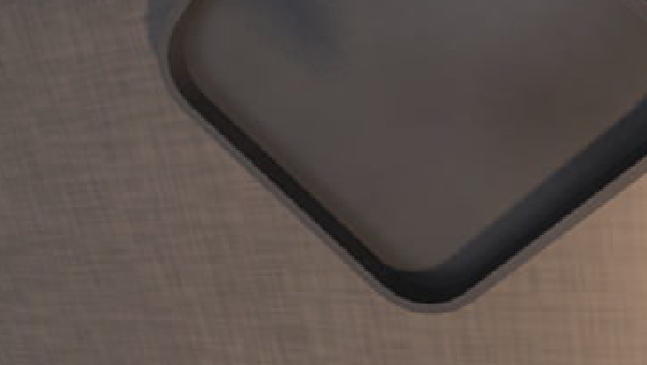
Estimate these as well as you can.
> Identify the one closer to the camera: the spot at pixel column 71, row 235 or the tray at column 427, row 73. Answer in JSON.
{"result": "tray at column 427, row 73"}
> Next, the distance between the spot at pixel column 123, row 235 and the tray at column 427, row 73. Give it in cm. Answer in JSON.
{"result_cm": 14.6}
> In this image, which is closer: the spot at pixel column 34, row 301 or the spot at pixel column 486, row 150? Answer in JSON.
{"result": "spot at pixel column 486, row 150"}
> Work out how far the spot at pixel column 123, row 235 is from the camera's viewpoint. Give it in cm. Answer in JSON.
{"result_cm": 28.4}
> Say the depth of the spot at pixel column 173, row 127. Give it in cm. Answer in JSON.
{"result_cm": 25.5}
> Which is closer: the spot at pixel column 621, row 40, the spot at pixel column 365, row 164? Answer in JSON.
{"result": "spot at pixel column 621, row 40"}
> Not the pixel distance, the real one: how far is the spot at pixel column 486, row 150 from the spot at pixel column 621, row 40, in cm? Answer in JSON.
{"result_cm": 4.8}
